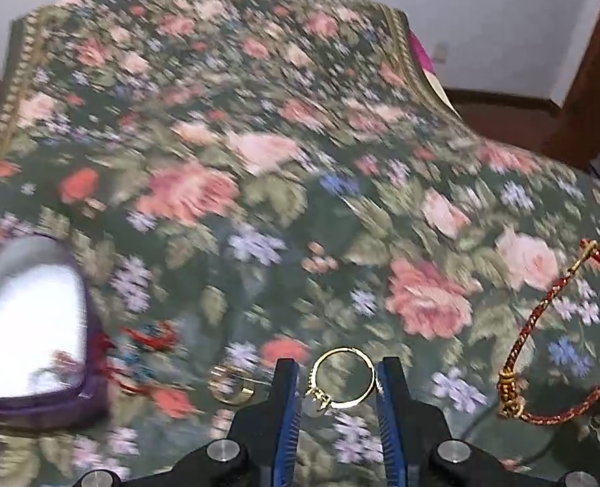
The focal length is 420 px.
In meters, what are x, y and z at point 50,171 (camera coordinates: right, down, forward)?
(-0.181, -0.053, 0.261)

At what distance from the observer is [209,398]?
186 mm

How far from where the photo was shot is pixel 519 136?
1.78 m

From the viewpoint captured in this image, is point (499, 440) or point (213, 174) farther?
point (213, 174)

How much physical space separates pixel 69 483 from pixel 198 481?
0.13 m

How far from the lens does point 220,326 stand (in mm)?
213

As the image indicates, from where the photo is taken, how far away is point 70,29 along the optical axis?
20.09 inches

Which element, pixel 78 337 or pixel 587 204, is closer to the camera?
pixel 78 337

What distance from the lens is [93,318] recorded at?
18.7 centimetres

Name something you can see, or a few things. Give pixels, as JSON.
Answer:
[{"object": "gold ring", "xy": [343, 378]}]

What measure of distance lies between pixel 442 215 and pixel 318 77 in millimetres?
439

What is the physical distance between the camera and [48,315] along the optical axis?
17.4 cm

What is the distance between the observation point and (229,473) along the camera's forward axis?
0.07 meters

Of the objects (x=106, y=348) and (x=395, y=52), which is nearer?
(x=106, y=348)

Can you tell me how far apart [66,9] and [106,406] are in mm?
639

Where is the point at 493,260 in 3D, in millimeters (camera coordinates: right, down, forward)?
(121, 10, 242)

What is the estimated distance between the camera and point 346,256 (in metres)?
0.24

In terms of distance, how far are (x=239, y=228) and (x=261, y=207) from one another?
22mm
